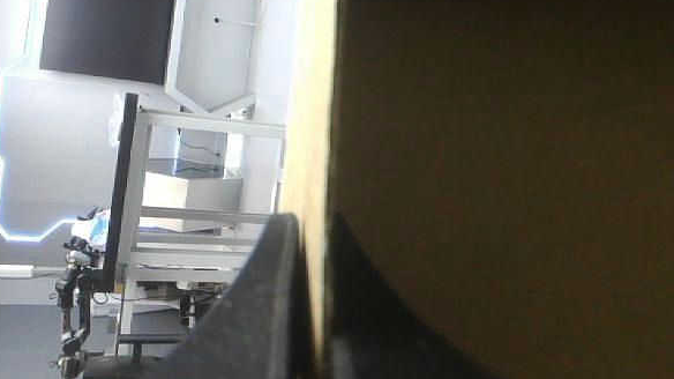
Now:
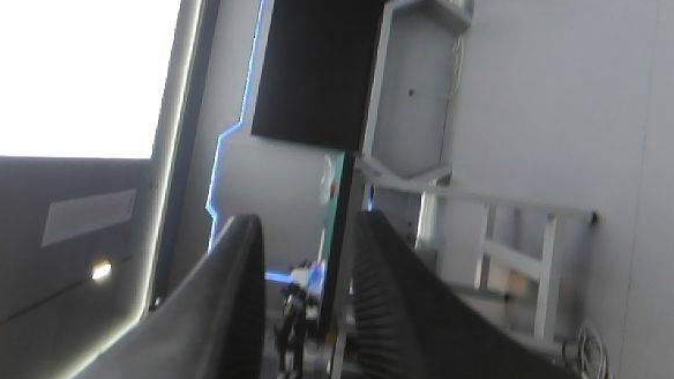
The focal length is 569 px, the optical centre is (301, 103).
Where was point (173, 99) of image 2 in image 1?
out of view
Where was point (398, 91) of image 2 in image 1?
[203, 19]
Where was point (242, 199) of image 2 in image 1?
[35, 142]
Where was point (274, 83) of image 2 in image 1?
[63, 9]
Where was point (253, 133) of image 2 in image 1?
[42, 67]
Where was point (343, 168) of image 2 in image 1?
[125, 108]
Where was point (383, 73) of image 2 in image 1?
[187, 0]
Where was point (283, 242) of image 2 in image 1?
[83, 180]
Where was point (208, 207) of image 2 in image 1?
out of view
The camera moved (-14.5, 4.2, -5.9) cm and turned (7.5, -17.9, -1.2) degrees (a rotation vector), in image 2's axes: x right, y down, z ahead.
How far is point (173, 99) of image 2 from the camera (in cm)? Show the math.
In image 1: out of view, so can't triangulate
Depth by eye ~ 561.2 cm
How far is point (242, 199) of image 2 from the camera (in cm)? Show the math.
In image 1: (35, 142)
Lens distortion: small
With the camera's turn undone = (35, 142) rotated by (-7.5, 17.9, 1.2) degrees = (226, 208)
Disparity in x = 226 - 242 = -16 px
Pixels from centre = 226 - 301 = -75 px
Depth = (focal length * move right - pixels from centre * move ahead) / disparity = (569 * (-14.5) - (-75) * (-5.9)) / (-16) = (-8250.5 - 442.5) / (-16) = -8693 / (-16) = 543.3 cm
